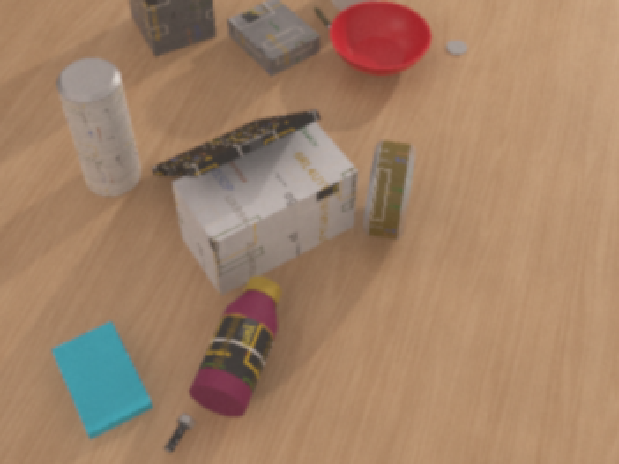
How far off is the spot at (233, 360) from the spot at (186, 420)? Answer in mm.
about 60 millimeters
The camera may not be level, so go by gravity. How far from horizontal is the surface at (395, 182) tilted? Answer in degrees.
about 30 deg
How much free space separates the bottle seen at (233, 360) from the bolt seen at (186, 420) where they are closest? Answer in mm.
about 12 millimeters
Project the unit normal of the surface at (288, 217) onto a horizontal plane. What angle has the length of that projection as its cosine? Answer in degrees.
about 1 deg
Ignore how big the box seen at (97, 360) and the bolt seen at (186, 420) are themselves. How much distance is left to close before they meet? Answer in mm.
about 23 millimeters
